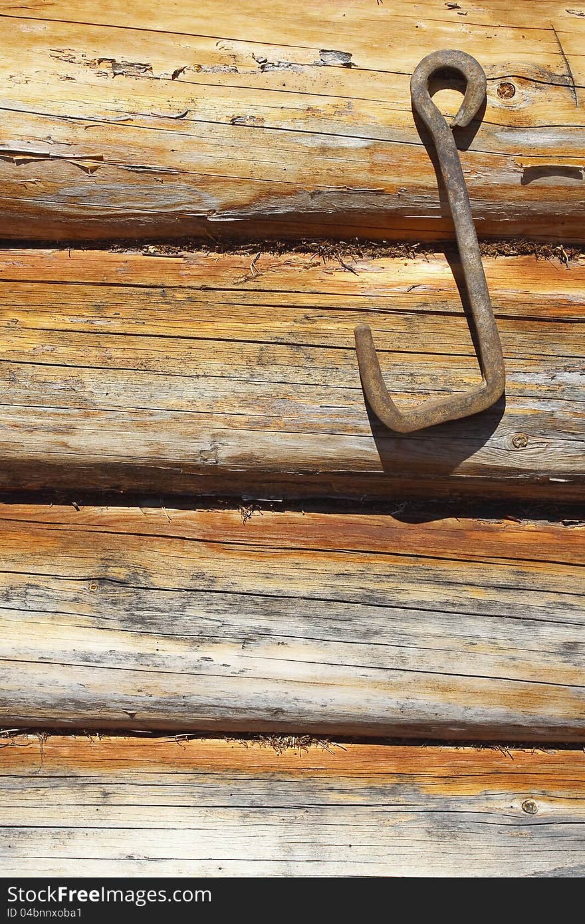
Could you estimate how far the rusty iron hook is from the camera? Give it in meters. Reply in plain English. Roughly 0.519 m from the viewpoint.
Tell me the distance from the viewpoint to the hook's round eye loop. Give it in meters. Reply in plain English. It's about 0.518 m away.
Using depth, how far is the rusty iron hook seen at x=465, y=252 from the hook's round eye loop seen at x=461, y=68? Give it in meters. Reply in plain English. roughly 0.131 m
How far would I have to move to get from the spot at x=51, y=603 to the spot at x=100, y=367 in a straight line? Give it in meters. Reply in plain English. Best guess: 0.182 m.
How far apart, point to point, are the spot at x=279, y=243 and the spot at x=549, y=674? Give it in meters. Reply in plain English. About 0.390 m, straight-line.
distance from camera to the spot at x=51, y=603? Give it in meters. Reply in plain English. 0.547 m from the camera.
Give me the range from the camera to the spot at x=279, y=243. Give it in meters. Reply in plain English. 0.557 m from the camera.
